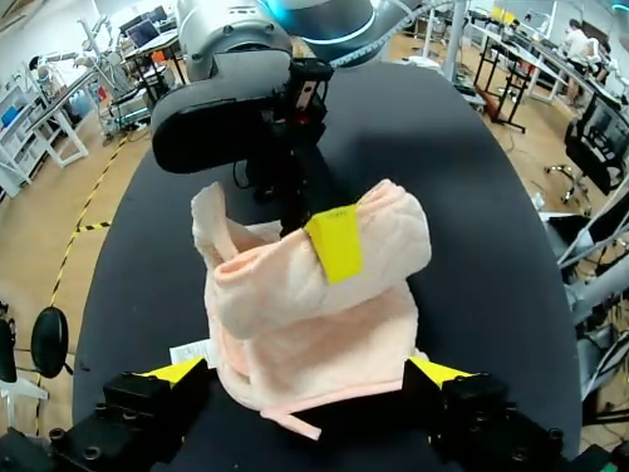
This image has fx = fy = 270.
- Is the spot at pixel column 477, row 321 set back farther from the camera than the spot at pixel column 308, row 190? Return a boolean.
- True
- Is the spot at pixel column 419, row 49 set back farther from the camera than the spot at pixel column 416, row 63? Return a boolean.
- True
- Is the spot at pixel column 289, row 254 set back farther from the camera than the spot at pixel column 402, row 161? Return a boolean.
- False
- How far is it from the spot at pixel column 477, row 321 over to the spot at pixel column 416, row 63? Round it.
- 117in.
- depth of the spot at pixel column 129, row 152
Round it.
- 64in.
